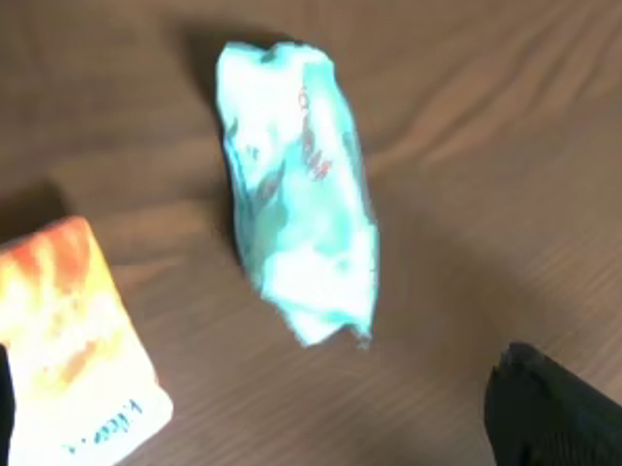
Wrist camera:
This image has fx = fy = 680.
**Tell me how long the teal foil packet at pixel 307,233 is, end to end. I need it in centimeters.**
My estimate is 11.7 centimeters.

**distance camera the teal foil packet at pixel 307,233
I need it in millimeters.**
About 254 millimeters from the camera.

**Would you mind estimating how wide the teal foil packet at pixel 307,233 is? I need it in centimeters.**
Something like 5.1 centimeters.

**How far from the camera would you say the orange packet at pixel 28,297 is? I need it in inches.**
Estimated at 8.0 inches.

